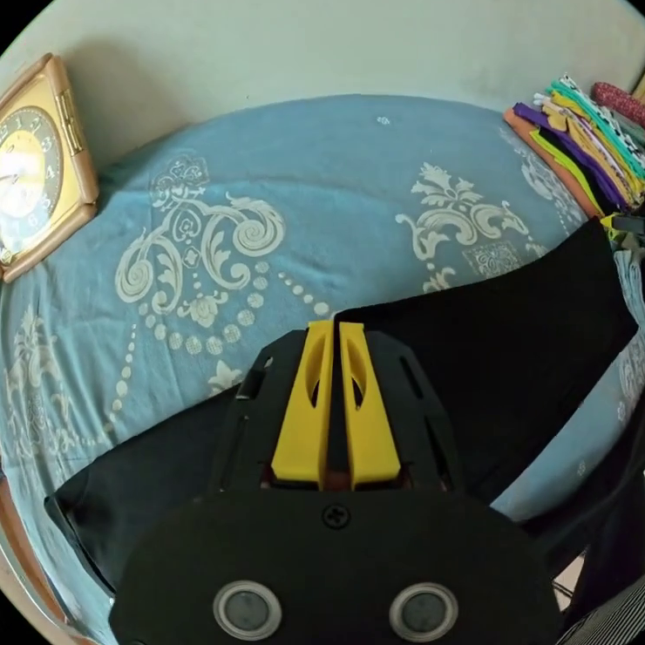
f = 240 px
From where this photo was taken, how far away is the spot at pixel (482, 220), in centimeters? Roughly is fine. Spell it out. thirty-five centimetres
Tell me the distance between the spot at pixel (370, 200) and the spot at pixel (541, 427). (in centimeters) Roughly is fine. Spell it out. forty-three centimetres
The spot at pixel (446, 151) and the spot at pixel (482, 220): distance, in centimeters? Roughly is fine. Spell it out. nineteen centimetres
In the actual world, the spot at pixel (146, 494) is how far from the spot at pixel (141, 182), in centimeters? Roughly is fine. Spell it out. fifty-two centimetres
